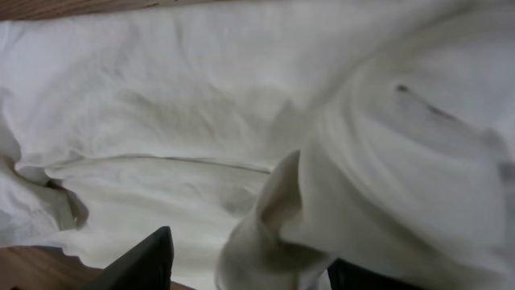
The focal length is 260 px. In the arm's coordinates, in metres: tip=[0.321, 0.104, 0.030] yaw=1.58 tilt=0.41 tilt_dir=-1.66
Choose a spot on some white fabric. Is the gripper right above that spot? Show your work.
White fabric: pixel (150, 93)
Where the gripper would land: (288, 185)
Offset right in the picture ~ -0.082 m
Offset up in the picture ~ 0.039 m
Picture right, in the arm's axes = (cos(yaw), sin(yaw)) = (cos(1.58), sin(1.58)) = (-0.009, 1.000)
Picture up, in the arm's axes = (-sin(yaw), cos(yaw)) = (-1.000, -0.009)
Move = offset right * picture right + offset up * picture up = -0.082 * (-0.009, 1.000) + 0.039 * (-1.000, -0.009) = (-0.038, -0.082) m
Target = tip + move = (0.321, 0.104) + (-0.038, -0.082) = (0.283, 0.022) m
Distance to move = sqrt((-0.038)**2 + (-0.082)**2) = 0.090 m
Lined up (within 0.02 m)? 0.090 >= 0.02, so no
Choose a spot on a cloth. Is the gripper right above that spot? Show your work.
Cloth: pixel (428, 107)
Where the gripper would land: (288, 185)
Offset right in the picture ~ 0.048 m
Offset up in the picture ~ 0.048 m
Picture right, in the arm's axes = (cos(yaw), sin(yaw)) = (cos(1.58), sin(1.58)) = (-0.009, 1.000)
Picture up, in the arm's axes = (-sin(yaw), cos(yaw)) = (-1.000, -0.009)
Move = offset right * picture right + offset up * picture up = 0.048 * (-0.009, 1.000) + 0.048 * (-1.000, -0.009) = (-0.048, 0.048) m
Target = tip + move = (0.321, 0.104) + (-0.048, 0.048) = (0.273, 0.152) m
Distance to move = sqrt((-0.048)**2 + 0.048**2) = 0.068 m
Lined up (within 0.02 m)? 0.068 >= 0.02, so no
